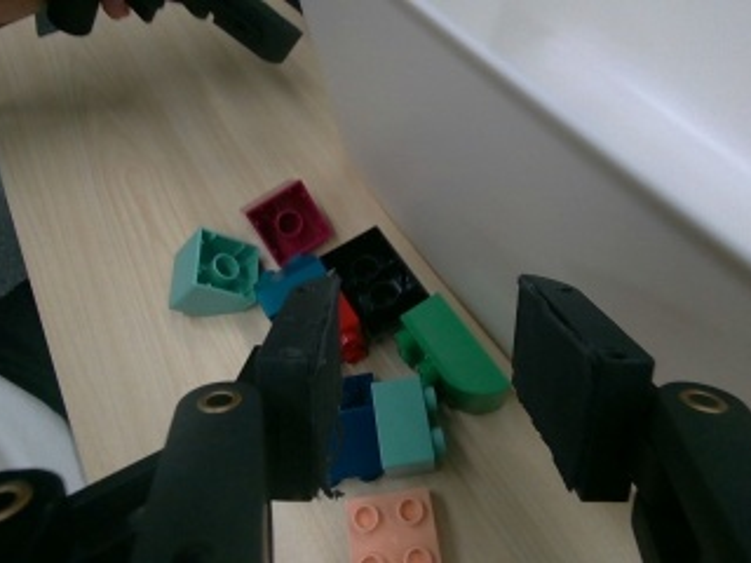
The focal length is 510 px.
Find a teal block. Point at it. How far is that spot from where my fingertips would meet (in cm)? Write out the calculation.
Where the fingertips would meet: pixel (424, 310), depth: about 11.2 cm
Teal block: pixel (217, 263), depth: about 24.4 cm
Ahead = object depth - fingertip depth = 24.4 - 11.2 = 13.2 cm
Right of the fingertips: about -8.9 cm
Down from the fingertips: about -1.5 cm
Distance = sqrt(ahead^2 + right^2 + down^2) = sqrt(13.2^2 + (-8.9)^2 + (-1.5)^2) = 16.0 cm
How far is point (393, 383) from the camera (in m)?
0.194
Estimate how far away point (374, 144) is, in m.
0.215
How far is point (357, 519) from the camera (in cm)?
18.4
